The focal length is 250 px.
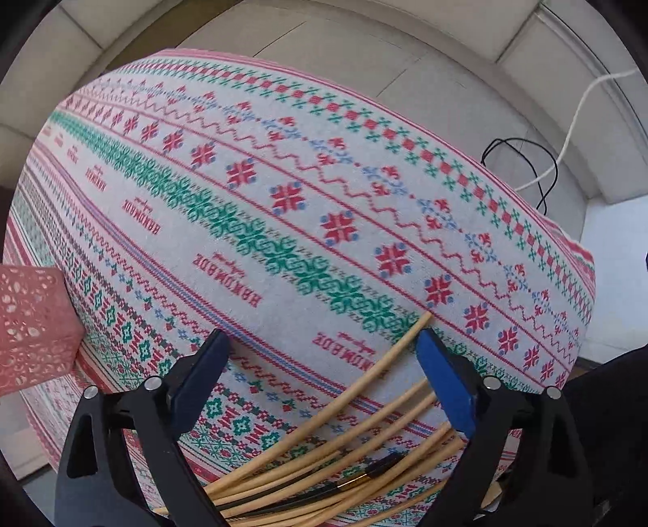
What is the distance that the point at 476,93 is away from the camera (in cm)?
34.1

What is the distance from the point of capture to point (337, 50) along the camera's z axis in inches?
14.23

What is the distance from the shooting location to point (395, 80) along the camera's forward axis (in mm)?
357

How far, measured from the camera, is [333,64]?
36.4 centimetres

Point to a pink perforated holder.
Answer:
(33, 324)

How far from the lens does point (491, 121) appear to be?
341 mm

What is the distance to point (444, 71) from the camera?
345 millimetres

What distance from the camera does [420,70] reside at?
35.1cm

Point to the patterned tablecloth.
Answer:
[284, 195]
